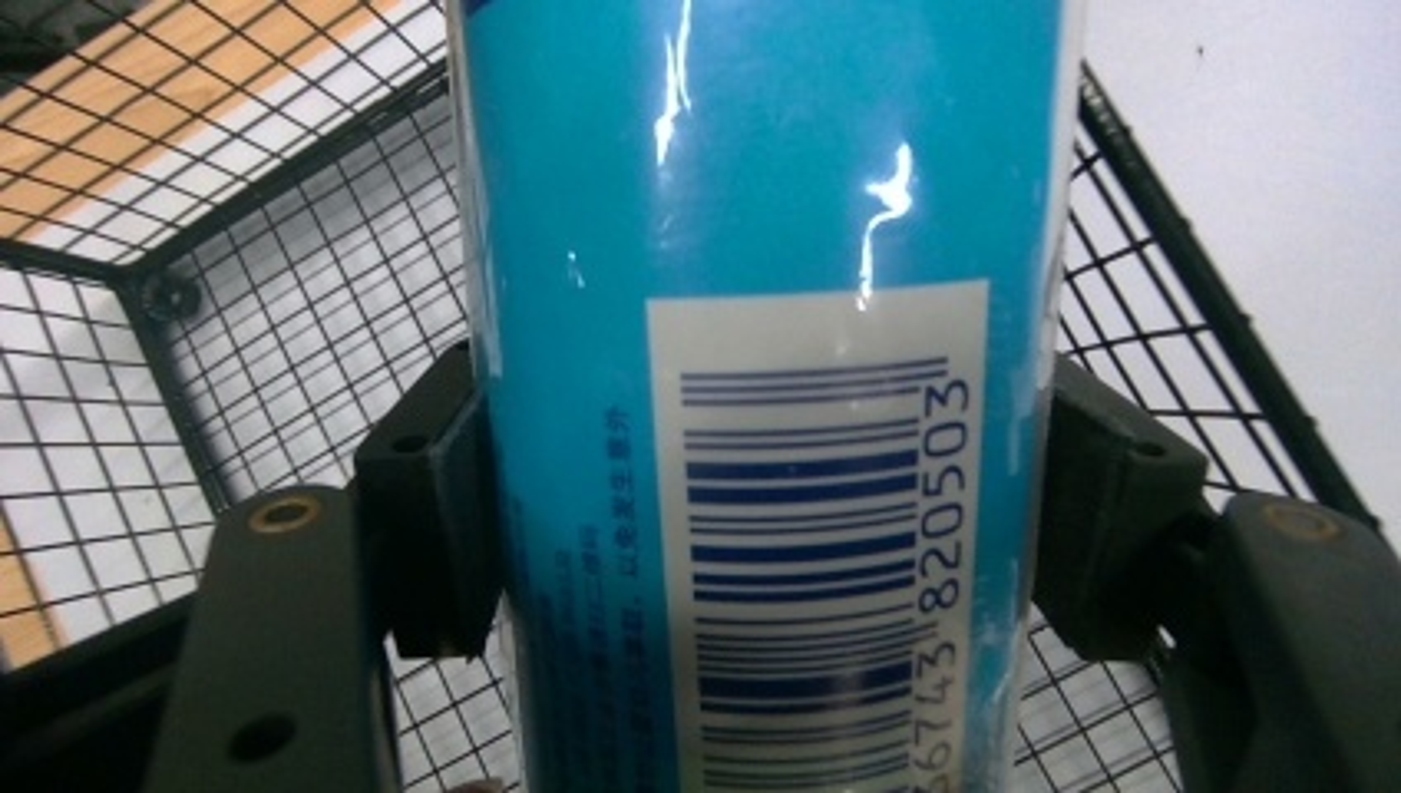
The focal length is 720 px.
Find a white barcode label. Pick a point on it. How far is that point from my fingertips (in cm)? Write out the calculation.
Where the fingertips would meet: pixel (764, 409), depth ≈ 11.2 cm
White barcode label: pixel (817, 546), depth ≈ 6.3 cm
Forward = object depth - fingertip depth = 6.3 - 11.2 = -4.9 cm
Right of the fingertips ≈ 0.0 cm
Down from the fingertips ≈ 1.1 cm
Total distance = √(forward² + right² + down²) = √((-4.9)² + 0.0² + 1.1²) = 5.0 cm
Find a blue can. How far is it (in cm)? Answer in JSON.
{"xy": [761, 262], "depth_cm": 5.9}
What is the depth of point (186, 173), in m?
0.208
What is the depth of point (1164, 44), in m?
0.181
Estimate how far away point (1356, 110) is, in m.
0.176
